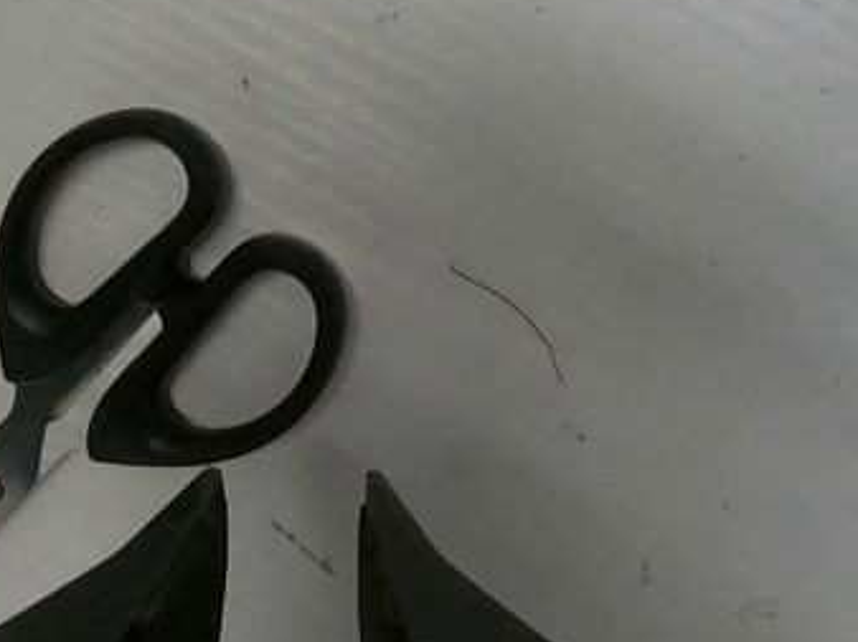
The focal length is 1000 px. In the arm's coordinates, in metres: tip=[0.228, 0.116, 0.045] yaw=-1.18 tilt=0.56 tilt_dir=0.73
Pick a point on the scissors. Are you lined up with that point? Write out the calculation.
Scissors: at (59, 343)
Going straight down, the gripper lands at: (342, 402)
Error right in the picture: about -0.052 m
Error up in the picture: about 0.010 m
Picture right, in the arm's axes = (cos(yaw), sin(yaw)) = (cos(-1.18), sin(-1.18)) = (0.381, -0.925)
Picture up, in the arm's axes = (-sin(yaw), cos(yaw)) = (0.925, 0.381)
Move = error right * picture right + error up * picture up = -0.052 * (0.381, -0.925) + 0.010 * (0.925, 0.381) = (-0.011, 0.052) m
Target = tip + move = (0.228, 0.116) + (-0.011, 0.052) = (0.217, 0.168) m
Length of the move = sqrt((-0.011)^2 + 0.052^2) = 0.053 m
Lined up (within 0.02 m)? 0.053 >= 0.02, so no
